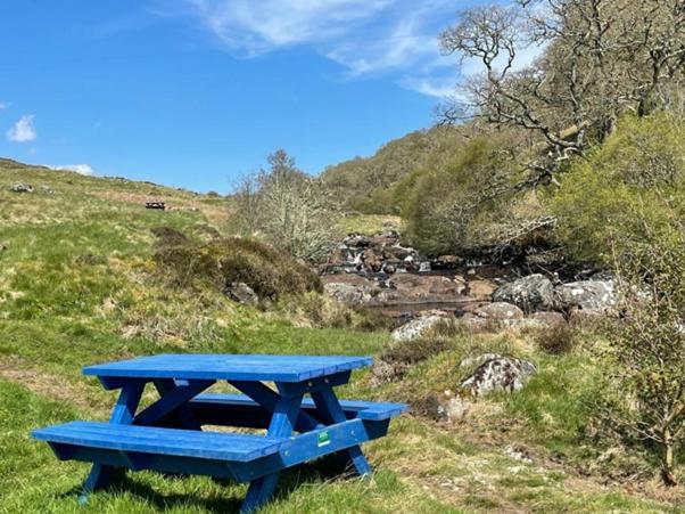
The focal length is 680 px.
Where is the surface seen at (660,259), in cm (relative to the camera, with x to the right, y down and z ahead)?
(305, 2, 651)

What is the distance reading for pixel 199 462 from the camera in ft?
14.6

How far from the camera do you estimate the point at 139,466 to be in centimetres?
467

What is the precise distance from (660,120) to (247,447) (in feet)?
79.7

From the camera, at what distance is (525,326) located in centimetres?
1168

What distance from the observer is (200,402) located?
651cm

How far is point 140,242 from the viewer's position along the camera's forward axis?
2264cm

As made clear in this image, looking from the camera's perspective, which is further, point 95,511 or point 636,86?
point 636,86

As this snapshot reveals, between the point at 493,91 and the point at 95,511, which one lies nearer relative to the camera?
the point at 95,511

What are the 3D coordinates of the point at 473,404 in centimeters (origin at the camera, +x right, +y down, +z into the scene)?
(168, 188, 869)

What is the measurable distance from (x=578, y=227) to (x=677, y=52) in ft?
35.4

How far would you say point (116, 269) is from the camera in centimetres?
1639

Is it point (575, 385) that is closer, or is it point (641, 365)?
point (641, 365)

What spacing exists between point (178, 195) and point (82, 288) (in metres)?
61.1

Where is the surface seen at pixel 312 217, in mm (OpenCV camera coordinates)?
(-1418, -1873, 31953)

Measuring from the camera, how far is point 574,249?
2816 centimetres

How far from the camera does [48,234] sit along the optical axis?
2078 cm

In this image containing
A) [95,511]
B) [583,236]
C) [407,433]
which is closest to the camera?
[95,511]

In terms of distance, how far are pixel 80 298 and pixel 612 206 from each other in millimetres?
17830

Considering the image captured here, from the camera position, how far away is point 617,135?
26.9 metres

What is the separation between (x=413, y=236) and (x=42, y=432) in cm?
3922

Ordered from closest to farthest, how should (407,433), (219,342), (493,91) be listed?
(407,433), (219,342), (493,91)

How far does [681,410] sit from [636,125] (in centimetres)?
2061
